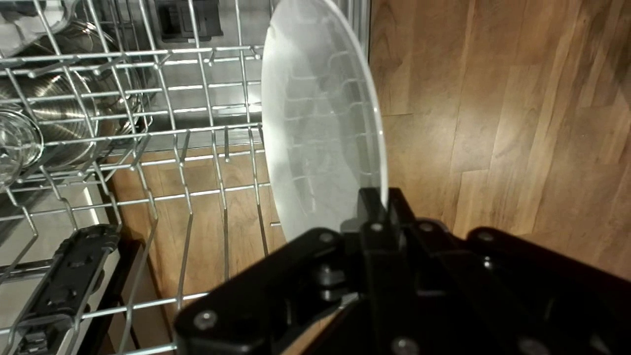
depth from camera for the plate at (320, 124)

around 224 mm

Tell me the distance from the camera to the spot at pixel (410, 144).

around 1142 mm

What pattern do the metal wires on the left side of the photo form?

The wires cross each other to form an open grid.

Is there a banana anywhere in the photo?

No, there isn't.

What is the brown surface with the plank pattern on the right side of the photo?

A wooden floor

Is the spot at pixel (548, 147) nearer the camera than the spot at pixel (373, 189), or is it the reverse?

the spot at pixel (373, 189)

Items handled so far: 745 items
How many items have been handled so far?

745 items

How far off is the floor at (458, 124) from whoever took this picture?

around 1140 mm

